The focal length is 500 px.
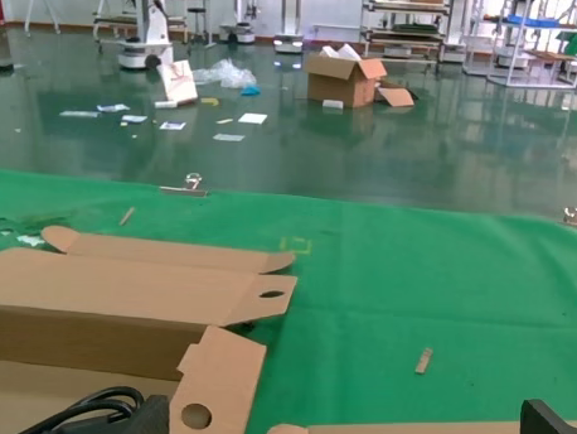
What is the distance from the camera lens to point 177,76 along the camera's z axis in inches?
152.27

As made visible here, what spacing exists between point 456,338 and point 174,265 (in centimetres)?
31.4

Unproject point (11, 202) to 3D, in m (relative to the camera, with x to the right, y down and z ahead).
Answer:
(-0.387, -0.021, 0.709)

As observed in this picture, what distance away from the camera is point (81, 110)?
11.935 feet

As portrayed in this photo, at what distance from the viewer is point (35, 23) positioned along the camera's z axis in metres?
6.066

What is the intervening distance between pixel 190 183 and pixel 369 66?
3555mm

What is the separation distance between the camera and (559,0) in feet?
14.964

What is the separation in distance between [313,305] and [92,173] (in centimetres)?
247.0

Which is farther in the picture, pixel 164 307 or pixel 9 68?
pixel 9 68

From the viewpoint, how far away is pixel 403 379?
1.384 ft

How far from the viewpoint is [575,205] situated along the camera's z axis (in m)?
2.504

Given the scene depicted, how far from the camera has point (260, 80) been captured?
463.5 centimetres

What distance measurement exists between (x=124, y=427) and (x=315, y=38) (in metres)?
5.977

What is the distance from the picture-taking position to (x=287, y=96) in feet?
13.831

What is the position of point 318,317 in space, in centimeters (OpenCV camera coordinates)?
(3.0, 10.0, 49.8)

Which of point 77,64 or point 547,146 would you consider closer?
point 547,146

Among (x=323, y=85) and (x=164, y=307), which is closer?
(x=164, y=307)

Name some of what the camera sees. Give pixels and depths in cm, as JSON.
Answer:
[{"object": "glossy hall floor", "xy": [439, 152], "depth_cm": 317.5}]
